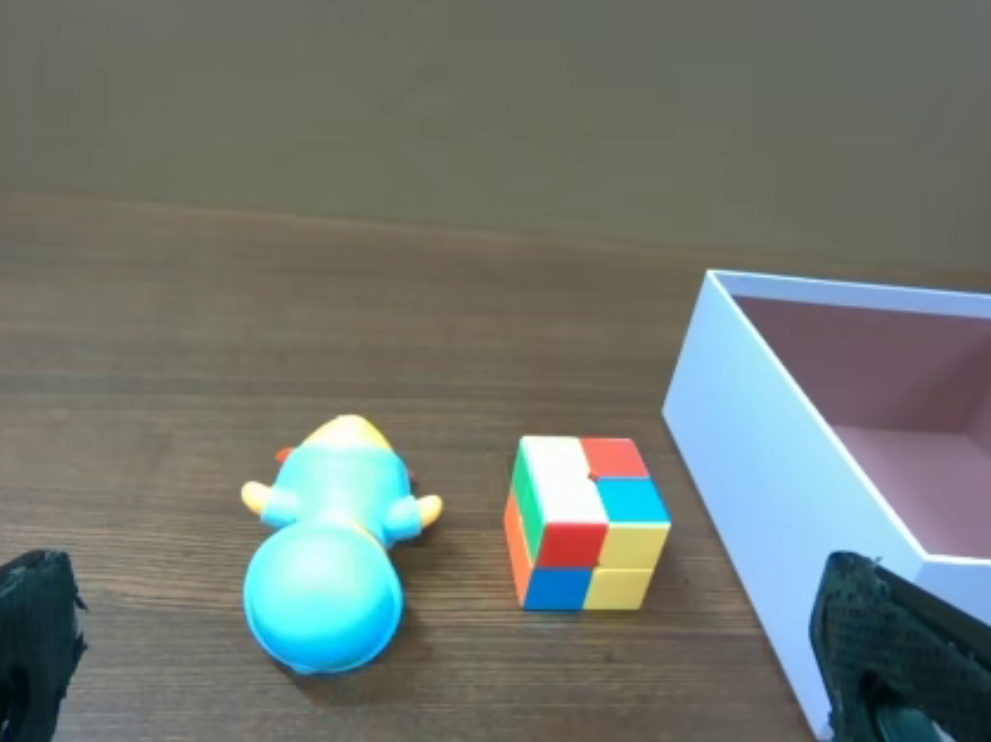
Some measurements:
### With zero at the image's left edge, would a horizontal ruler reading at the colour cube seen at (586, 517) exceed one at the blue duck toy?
yes

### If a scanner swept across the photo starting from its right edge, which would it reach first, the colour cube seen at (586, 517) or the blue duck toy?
the colour cube

